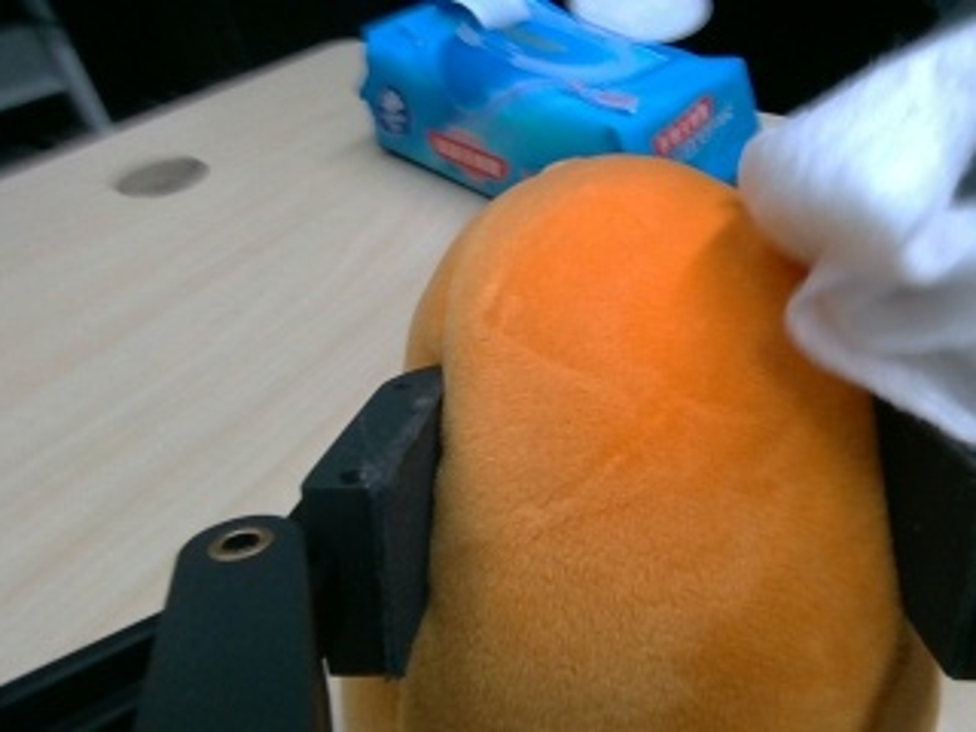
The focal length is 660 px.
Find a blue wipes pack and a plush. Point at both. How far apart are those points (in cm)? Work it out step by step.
Blue wipes pack: pixel (495, 99), depth ≈ 32.0 cm
Plush: pixel (666, 584), depth ≈ 7.6 cm
Offset in the image plane ≈ 16.4 cm
Depth offset = 32.0 - 7.6 = 24.4 cm
Straight-line distance = √(offset in the image plane² + depth offset²) = √(16.4² + 24.4²) = 29.4 cm
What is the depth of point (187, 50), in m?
1.563
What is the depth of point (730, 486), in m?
0.080
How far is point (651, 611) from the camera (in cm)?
7.5
